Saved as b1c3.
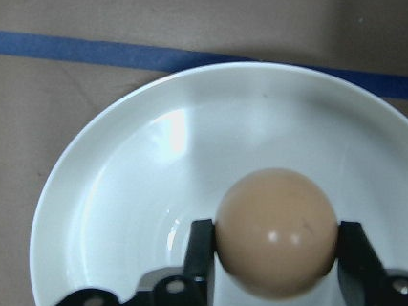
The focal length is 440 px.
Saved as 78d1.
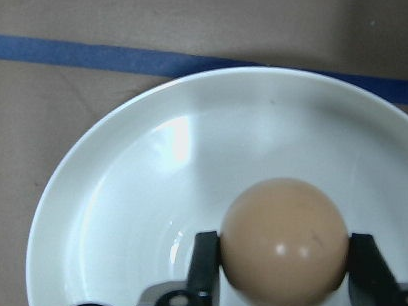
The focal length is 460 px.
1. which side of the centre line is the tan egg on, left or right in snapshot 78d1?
right
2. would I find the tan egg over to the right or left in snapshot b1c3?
right
